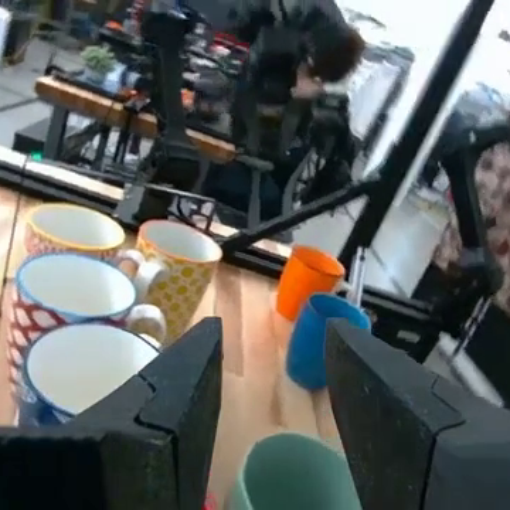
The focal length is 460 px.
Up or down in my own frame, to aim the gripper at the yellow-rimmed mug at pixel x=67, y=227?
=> Down.
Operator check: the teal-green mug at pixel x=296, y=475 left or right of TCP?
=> Right.
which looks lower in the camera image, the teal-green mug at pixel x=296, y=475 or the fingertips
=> The teal-green mug at pixel x=296, y=475.
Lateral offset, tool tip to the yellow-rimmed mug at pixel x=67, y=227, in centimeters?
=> Left by 16.5 centimeters.
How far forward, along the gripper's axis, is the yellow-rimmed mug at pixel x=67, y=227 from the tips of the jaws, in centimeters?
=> 30.1 centimeters.
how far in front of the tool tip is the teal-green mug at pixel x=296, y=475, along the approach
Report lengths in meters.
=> 0.133 meters.
